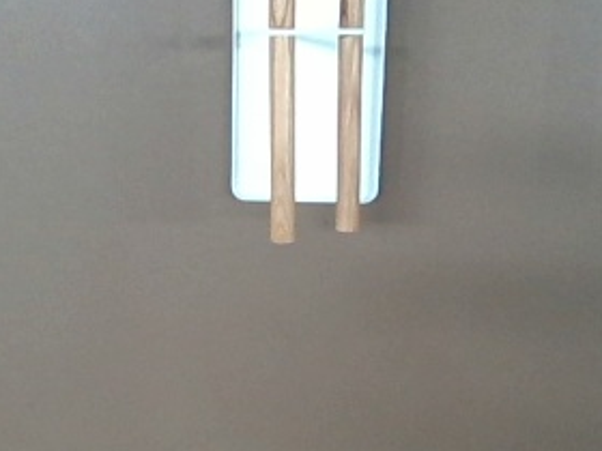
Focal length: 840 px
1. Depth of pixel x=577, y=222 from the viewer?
61.4 cm
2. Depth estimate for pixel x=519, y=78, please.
59.1 cm
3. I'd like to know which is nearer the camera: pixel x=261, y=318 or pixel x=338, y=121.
Pixel x=338, y=121
